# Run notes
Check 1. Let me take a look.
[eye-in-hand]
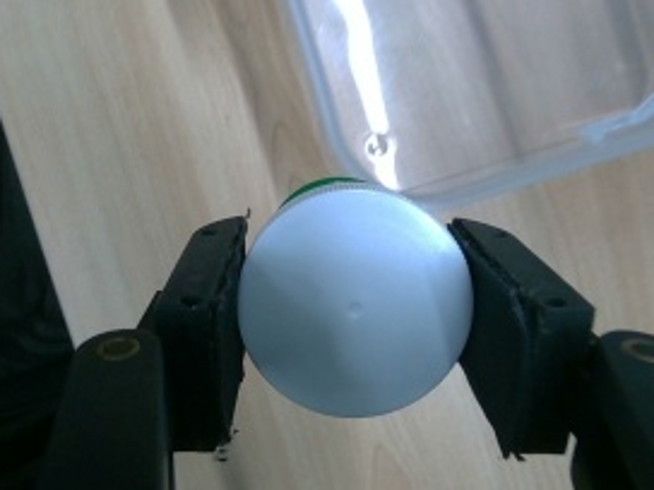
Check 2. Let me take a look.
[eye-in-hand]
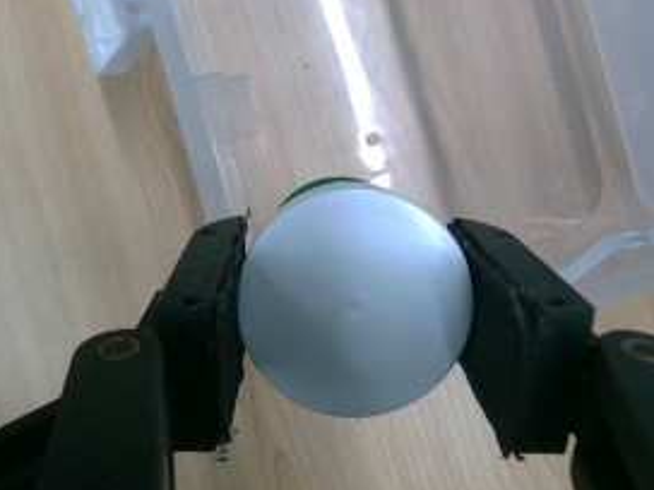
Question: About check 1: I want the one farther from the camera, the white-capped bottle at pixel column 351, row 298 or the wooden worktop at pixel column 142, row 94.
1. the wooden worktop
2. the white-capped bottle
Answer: 1

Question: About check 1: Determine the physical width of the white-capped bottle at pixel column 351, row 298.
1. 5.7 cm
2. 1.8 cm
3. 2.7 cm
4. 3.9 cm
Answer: 4

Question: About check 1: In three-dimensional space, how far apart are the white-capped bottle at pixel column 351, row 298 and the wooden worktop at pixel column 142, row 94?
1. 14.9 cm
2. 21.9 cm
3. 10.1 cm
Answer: 2

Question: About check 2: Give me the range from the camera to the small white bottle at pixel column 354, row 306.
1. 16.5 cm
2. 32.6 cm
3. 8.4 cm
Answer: 3

